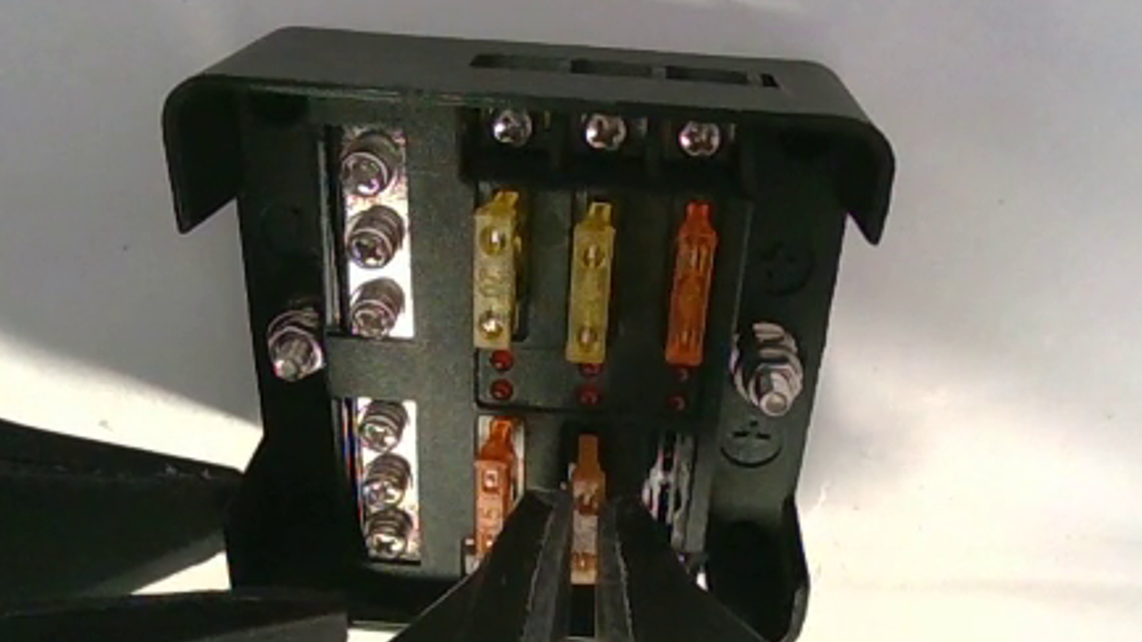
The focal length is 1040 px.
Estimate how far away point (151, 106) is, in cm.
15.3
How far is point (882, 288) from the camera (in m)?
0.16
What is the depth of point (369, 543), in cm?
16.0
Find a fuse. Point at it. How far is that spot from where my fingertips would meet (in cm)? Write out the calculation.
Where the fingertips would meet: pixel (562, 516), depth ≈ 14.9 cm
Fuse: pixel (590, 240), depth ≈ 13.3 cm
Ahead = object depth - fingertip depth = 13.3 - 14.9 = -1.6 cm
Right of the fingertips ≈ 0.4 cm
Down from the fingertips ≈ -3.7 cm
Total distance = √(ahead² + right² + down²) = √((-1.6)² + 0.4² + (-3.7)²) = 4.1 cm
